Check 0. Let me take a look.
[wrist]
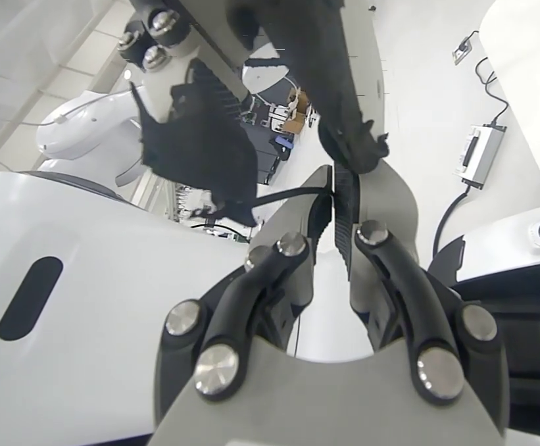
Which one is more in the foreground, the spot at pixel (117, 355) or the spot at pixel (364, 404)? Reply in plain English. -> Should be the spot at pixel (364, 404).
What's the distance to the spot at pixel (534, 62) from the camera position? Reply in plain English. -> Estimated at 32.6 cm.
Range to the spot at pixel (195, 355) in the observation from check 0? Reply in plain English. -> Maybe 7.9 cm.
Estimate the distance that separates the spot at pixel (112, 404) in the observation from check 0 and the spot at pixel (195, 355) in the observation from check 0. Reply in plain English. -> It comes to 33.1 cm.
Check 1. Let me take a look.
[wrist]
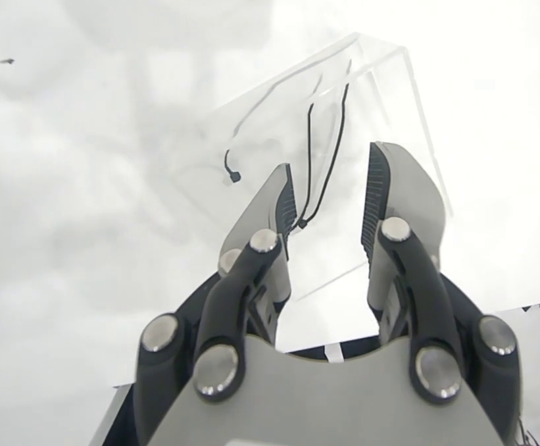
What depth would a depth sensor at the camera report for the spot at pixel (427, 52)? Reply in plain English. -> Maybe 12.1 cm.
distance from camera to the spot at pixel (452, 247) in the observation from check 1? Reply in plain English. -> About 22.2 cm from the camera.
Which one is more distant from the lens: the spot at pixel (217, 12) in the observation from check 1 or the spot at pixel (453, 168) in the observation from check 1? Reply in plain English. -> The farther one is the spot at pixel (453, 168) in the observation from check 1.
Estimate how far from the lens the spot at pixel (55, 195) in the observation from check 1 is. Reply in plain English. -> 16.5 cm, roughly.
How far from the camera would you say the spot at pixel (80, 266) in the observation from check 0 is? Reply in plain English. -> Approximately 35.7 cm.
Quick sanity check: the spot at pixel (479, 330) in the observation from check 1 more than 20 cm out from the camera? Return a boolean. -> false
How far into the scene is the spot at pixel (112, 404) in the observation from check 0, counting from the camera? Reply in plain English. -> Close to 35.6 cm.
